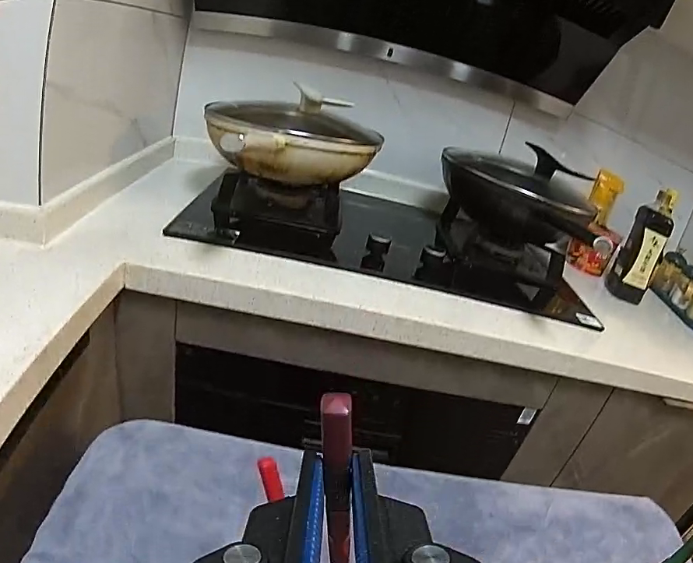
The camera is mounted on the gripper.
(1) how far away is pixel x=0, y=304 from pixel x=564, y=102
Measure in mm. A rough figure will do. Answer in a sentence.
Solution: The 3D distance between pixel x=564, y=102 and pixel x=0, y=304 comes to 1144 mm.
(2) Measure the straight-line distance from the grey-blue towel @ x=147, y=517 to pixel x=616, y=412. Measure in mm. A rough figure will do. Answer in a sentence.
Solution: The direct distance between the grey-blue towel @ x=147, y=517 and pixel x=616, y=412 works out to 754 mm.
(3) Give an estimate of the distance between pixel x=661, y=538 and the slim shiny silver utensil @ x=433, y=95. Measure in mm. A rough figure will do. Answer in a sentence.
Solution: I don't see a slim shiny silver utensil.
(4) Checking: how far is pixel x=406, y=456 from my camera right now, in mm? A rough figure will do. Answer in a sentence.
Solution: The distance between the lens and pixel x=406, y=456 is 771 mm.
